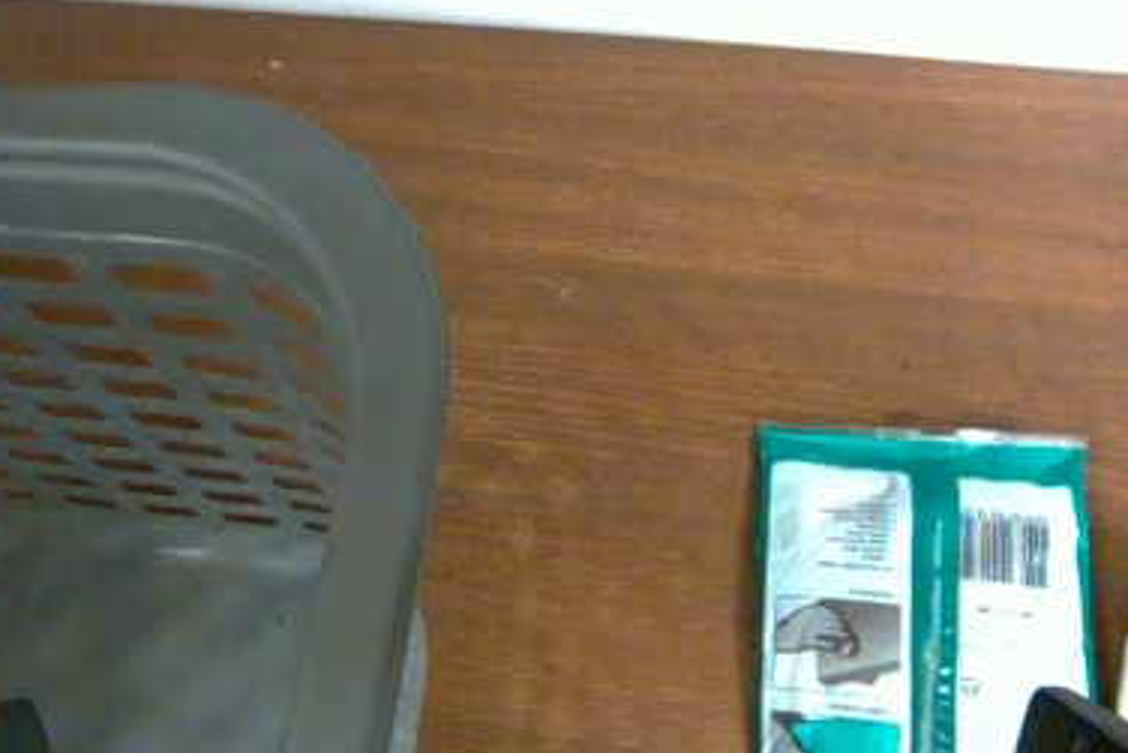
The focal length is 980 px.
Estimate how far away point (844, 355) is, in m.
0.478
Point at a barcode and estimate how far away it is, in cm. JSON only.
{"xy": [1006, 538], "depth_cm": 41.7}
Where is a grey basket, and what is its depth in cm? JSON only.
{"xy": [13, 331], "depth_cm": 27.3}
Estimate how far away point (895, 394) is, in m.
0.469
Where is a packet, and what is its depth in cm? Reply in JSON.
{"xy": [928, 526], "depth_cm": 42.3}
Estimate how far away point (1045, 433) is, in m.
0.458
